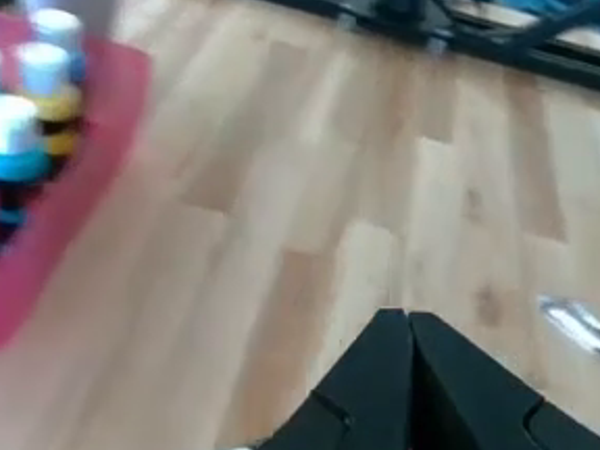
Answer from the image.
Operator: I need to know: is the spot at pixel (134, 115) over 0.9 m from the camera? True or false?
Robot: false
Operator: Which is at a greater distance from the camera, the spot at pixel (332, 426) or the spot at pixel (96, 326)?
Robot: the spot at pixel (96, 326)
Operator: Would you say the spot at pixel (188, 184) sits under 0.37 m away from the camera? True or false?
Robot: false
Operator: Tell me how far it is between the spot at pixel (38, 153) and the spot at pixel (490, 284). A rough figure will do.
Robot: 0.31 m
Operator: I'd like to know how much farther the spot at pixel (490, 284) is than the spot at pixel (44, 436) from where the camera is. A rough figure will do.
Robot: 0.14 m
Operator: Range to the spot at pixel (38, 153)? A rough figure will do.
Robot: 0.39 m
